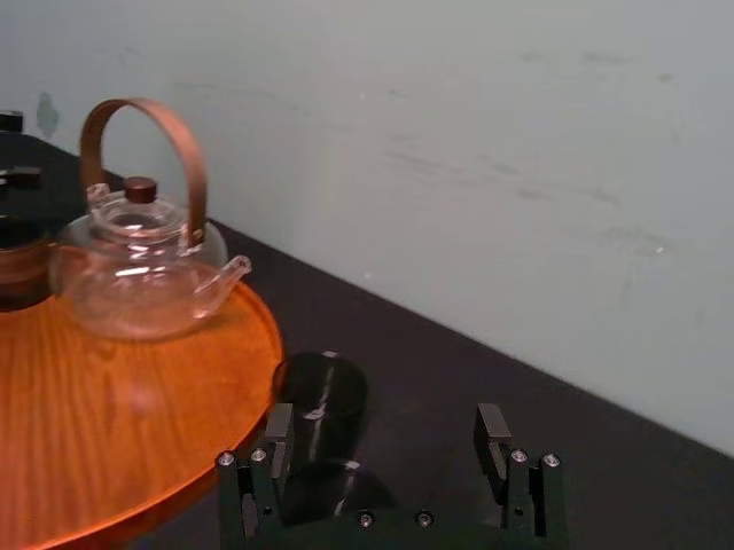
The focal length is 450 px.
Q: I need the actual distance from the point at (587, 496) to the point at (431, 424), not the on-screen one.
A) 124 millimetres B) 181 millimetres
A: A)
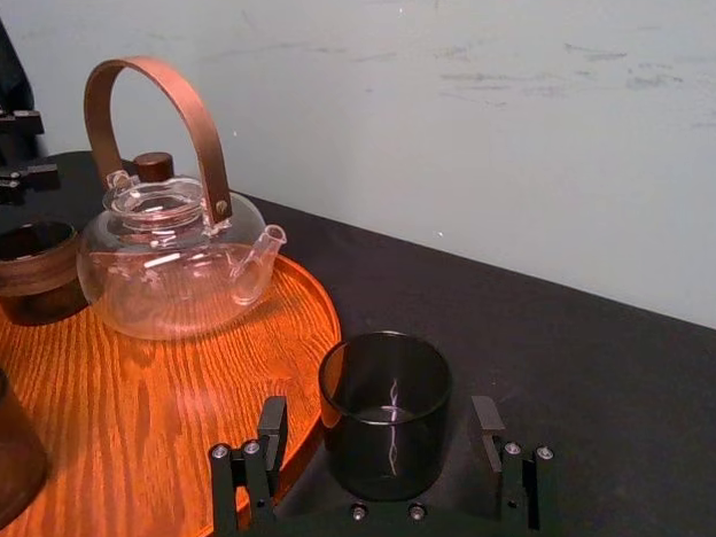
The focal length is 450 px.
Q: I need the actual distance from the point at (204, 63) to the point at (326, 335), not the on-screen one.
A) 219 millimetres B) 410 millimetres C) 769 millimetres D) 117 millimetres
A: B)
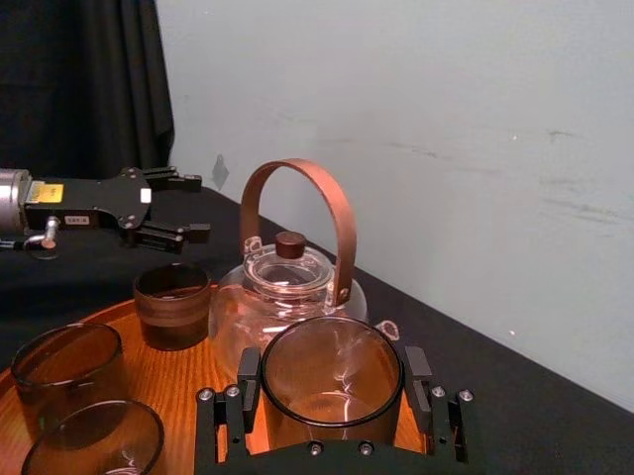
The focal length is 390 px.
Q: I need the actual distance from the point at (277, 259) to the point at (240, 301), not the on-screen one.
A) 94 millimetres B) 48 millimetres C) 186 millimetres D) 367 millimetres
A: B)
